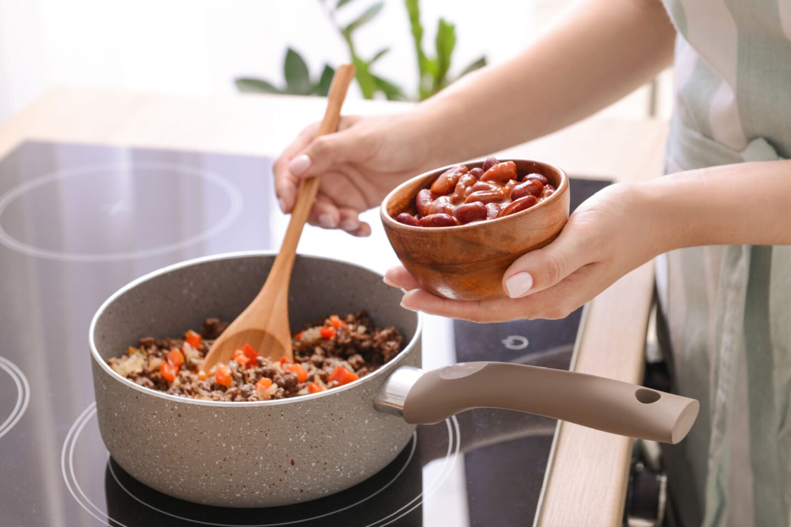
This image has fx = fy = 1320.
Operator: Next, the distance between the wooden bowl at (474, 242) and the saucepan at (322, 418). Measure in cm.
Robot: Around 13.5 cm
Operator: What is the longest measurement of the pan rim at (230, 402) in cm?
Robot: Around 19.5 cm
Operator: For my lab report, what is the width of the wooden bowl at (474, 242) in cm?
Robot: Around 9.9 cm
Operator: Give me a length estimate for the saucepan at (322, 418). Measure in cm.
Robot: Around 35.3 cm
